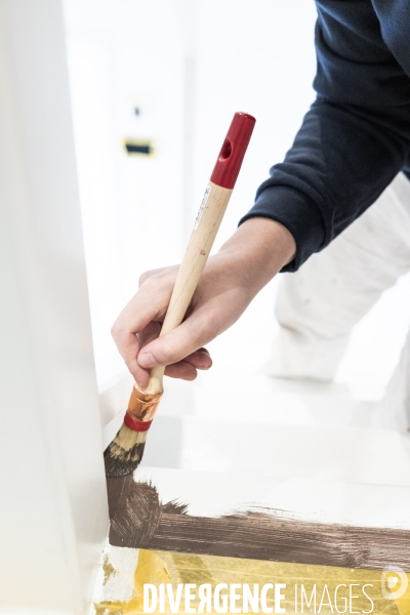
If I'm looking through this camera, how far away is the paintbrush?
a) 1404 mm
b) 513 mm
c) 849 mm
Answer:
b
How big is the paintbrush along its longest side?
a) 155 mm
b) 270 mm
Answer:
b
